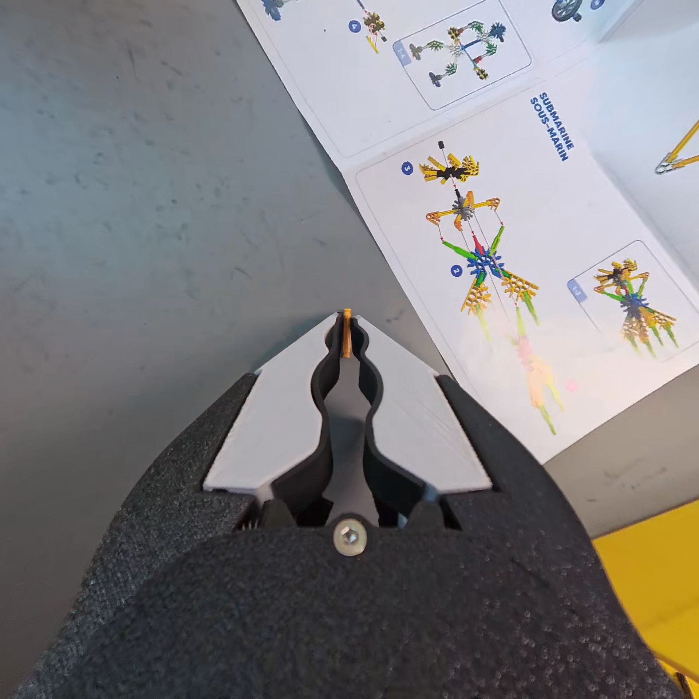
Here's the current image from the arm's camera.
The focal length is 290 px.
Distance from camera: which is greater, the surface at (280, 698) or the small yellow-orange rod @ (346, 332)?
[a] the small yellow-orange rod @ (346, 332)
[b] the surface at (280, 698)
[a] the small yellow-orange rod @ (346, 332)
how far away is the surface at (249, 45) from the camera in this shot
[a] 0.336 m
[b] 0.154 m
[b] 0.154 m
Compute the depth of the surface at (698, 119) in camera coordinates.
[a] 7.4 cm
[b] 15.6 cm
[b] 15.6 cm
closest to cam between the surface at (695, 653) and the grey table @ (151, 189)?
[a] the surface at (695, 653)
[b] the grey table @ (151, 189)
[a] the surface at (695, 653)
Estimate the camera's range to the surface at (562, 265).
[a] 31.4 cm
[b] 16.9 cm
[b] 16.9 cm
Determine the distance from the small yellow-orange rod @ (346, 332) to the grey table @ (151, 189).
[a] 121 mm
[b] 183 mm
[a] 121 mm
